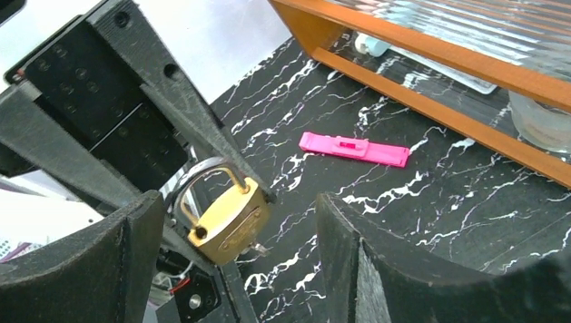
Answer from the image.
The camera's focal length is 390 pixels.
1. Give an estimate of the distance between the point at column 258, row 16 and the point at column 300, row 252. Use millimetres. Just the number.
452
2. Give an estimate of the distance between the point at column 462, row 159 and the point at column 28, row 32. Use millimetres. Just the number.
456
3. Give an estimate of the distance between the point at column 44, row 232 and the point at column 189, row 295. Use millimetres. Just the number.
226
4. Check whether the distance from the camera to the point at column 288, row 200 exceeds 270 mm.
Yes.
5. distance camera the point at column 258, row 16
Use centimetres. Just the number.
74
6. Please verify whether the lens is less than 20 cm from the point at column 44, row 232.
No.
